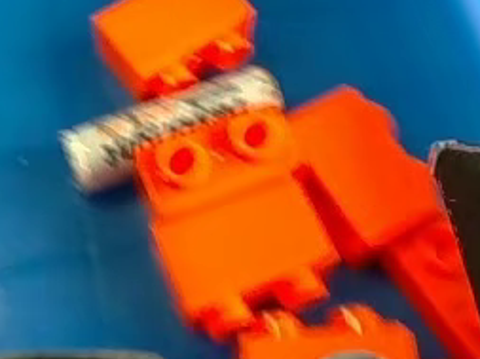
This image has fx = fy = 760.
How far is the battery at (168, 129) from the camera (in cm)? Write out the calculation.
Actual size ≈ 4.7 cm
Opposite edges: (70, 165), (279, 89)
Size in the image = √((279 − 70)² + (165 − 89)²) = 222 px
Distance = focal length × actual size ÷ size in the image = 760 × 4.7 ÷ 222 = 16.1 cm
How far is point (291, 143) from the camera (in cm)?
14.8
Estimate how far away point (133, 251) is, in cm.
16.0
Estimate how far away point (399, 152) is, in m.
0.154
